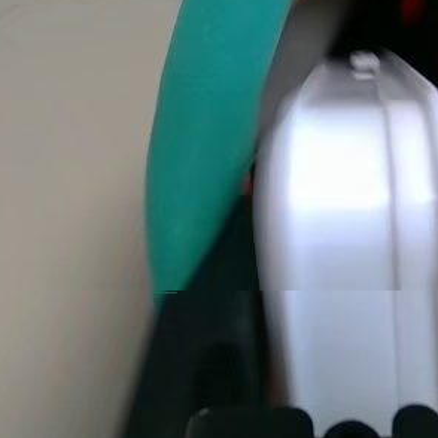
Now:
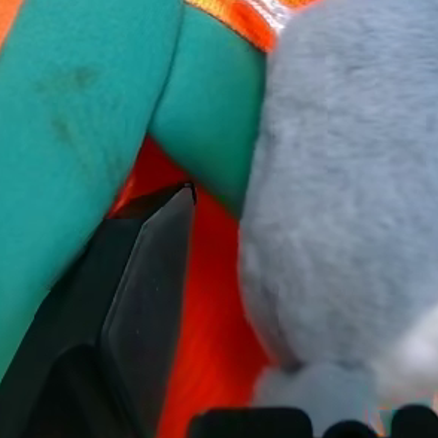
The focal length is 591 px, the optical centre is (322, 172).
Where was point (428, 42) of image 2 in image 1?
out of view
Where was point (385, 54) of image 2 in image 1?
out of view
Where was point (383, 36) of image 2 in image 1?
out of view
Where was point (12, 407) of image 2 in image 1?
on the gripper
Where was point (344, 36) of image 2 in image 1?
out of view
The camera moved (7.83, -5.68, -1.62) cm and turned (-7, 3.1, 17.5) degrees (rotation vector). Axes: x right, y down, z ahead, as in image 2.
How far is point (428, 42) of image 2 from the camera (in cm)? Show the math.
Match in image 1: out of view, so can't triangulate
Depth by eye: about 10.0 cm
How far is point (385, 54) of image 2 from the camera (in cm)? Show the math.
Match in image 1: out of view, so can't triangulate
Depth by eye: about 10.1 cm
